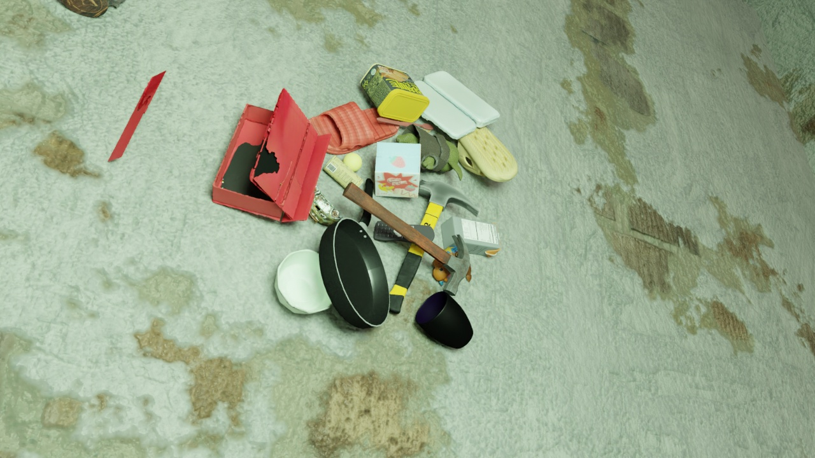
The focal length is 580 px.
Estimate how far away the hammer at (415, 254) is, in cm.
120.6
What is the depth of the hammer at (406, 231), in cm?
113.4
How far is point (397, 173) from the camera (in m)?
1.180
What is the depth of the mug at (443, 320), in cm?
116.5
